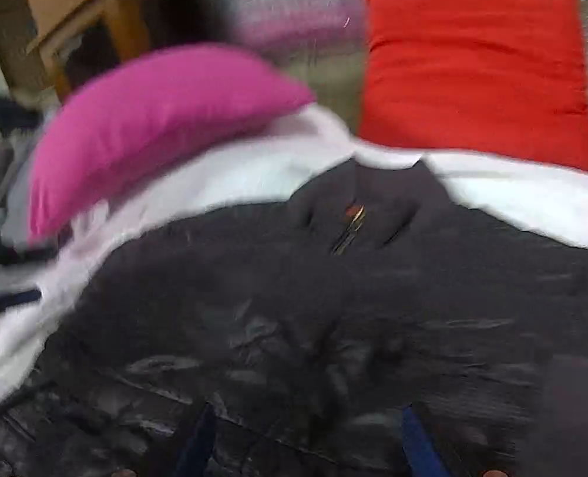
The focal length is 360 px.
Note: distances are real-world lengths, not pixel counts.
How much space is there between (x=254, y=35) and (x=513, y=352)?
2.844 feet

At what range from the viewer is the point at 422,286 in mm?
245

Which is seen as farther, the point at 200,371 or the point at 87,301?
the point at 87,301

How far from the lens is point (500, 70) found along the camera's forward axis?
45.9 cm

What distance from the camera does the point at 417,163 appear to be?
0.396 meters

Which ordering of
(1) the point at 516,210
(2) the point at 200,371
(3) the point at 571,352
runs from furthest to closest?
1. (1) the point at 516,210
2. (2) the point at 200,371
3. (3) the point at 571,352

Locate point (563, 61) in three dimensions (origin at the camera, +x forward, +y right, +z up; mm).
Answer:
(411, 420, 318)

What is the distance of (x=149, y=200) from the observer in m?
0.482

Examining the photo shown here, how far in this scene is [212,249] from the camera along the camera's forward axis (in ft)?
1.146

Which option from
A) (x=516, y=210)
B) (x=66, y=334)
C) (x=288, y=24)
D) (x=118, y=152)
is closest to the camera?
(x=66, y=334)

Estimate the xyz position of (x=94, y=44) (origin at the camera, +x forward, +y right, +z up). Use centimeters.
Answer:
(71.4, -49.1, 51.8)

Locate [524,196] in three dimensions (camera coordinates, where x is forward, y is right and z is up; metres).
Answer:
(0.349, 0.257, 0.060)

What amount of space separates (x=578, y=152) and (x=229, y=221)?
507 mm

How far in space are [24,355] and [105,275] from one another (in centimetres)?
15.5

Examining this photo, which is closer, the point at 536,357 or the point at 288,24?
the point at 536,357

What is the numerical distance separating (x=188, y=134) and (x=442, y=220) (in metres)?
0.289

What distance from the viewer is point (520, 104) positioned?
44.2cm

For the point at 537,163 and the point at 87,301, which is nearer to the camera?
the point at 87,301

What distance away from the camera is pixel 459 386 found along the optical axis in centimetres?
17.6

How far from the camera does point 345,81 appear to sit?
31.47 inches

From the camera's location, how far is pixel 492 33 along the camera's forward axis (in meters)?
0.469

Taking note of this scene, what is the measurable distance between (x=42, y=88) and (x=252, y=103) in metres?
0.898

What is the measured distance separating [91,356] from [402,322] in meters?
0.256
